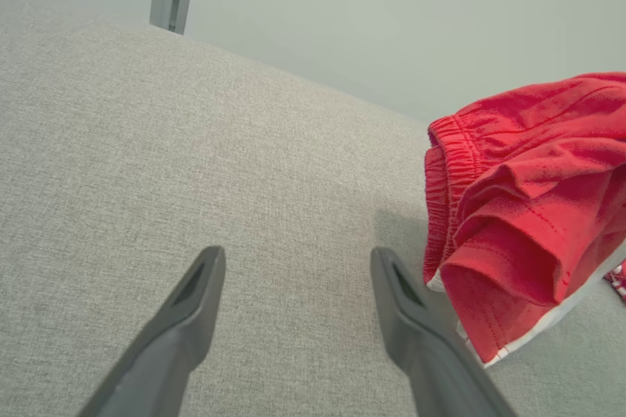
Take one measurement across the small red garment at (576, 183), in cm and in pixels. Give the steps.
Real size ≈ 10.1 cm
Opposite edges: (512, 90), (618, 244)
Size in the image = √((618 − 512)² + (244 − 90)²) = 187 px
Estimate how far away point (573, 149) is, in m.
0.15
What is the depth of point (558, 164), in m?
0.15
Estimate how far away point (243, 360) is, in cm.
18.1
